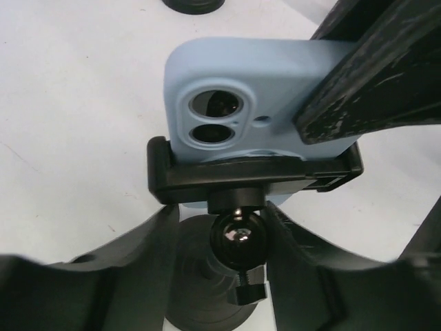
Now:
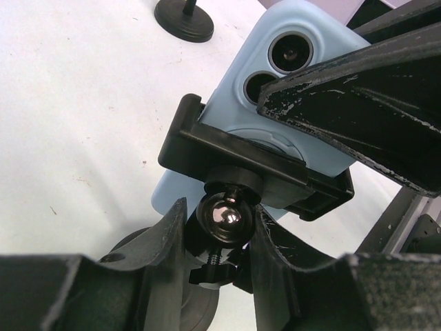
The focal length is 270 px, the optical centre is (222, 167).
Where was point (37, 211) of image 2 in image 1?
[99, 232]
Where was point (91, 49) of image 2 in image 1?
[110, 60]
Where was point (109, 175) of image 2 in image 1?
hidden
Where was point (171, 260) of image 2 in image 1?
on the gripper
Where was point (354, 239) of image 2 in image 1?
[432, 194]
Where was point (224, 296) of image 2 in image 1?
hidden
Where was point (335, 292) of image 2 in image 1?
on the gripper
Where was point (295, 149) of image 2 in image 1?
moved
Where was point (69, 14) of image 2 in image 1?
[83, 31]
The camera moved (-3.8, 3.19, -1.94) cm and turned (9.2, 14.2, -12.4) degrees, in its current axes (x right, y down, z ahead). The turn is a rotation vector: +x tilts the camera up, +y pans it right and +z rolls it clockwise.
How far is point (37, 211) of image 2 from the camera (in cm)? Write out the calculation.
Same point in image 1: (99, 232)
Lens distortion: small
With the camera's turn undone = (99, 232) rotated by (-9.2, -14.2, 12.4) degrees = (-24, 253)
Parallax in x = -24 − 37 = -61 px
Pixels from centre = -24 − 222 = -246 px
Depth = (focal length × move right − pixels from centre × move ahead) ÷ parallax = (270 × (-3.8) − (-246) × (-1.94)) ÷ (-61) = (-1026 − 477.24) ÷ (-61) = -1503.24 ÷ (-61) = 24.6 cm
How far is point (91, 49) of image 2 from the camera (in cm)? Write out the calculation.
Same point in image 1: (110, 60)
Lens distortion: small
With the camera's turn undone = (110, 60) rotated by (-9.2, -14.2, 12.4) degrees = (56, 67)
Parallax in x = 56 − 91 = -35 px
Pixels from centre = 56 − 222 = -166 px
Depth = (focal length × move right − pixels from centre × move ahead) ÷ parallax = (270 × (-3.8) − (-166) × (-1.94)) ÷ (-35) = (-1026 − 322.04) ÷ (-35) = -1348.04 ÷ (-35) = 38.5 cm
